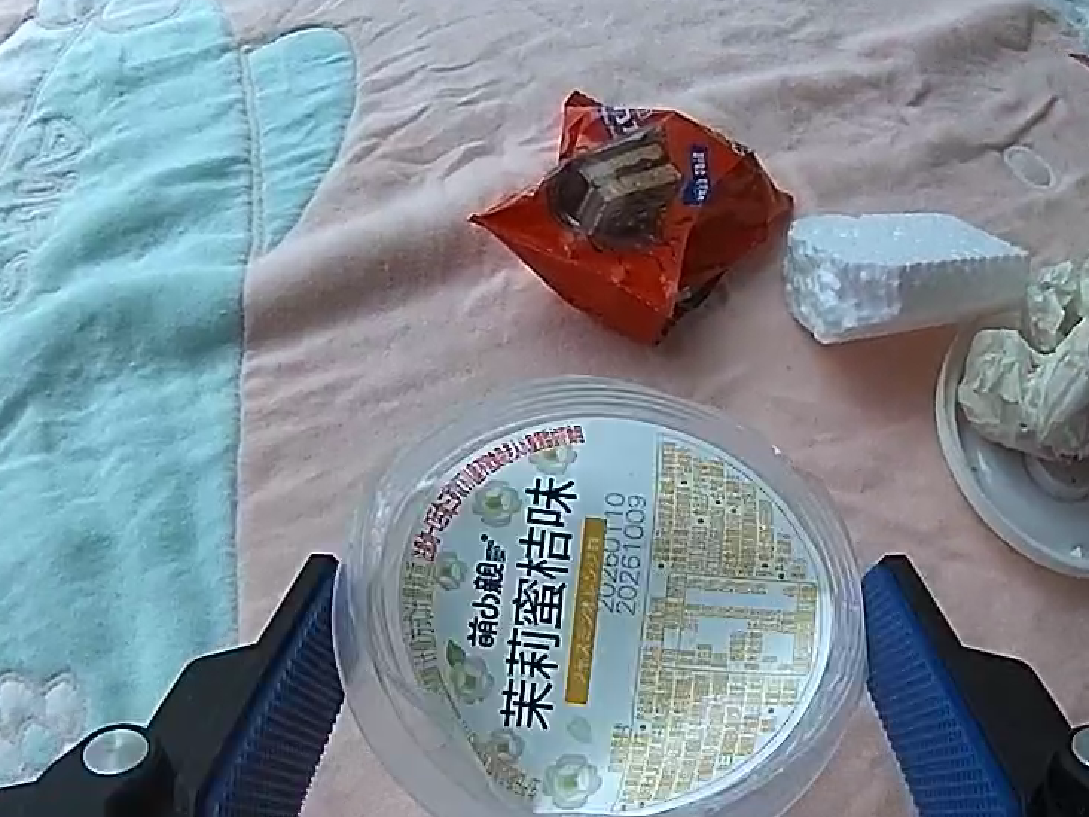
If you subtract the horizontal image position of the white foam block at (865,276) from that of the orange snack wrapper, measured from the left edge, is the result positive?
Answer:
No
Hauling the orange snack wrapper over to the white foam block at (865,276), which side of the orange snack wrapper is the leading side, right or left?
Answer:
Right
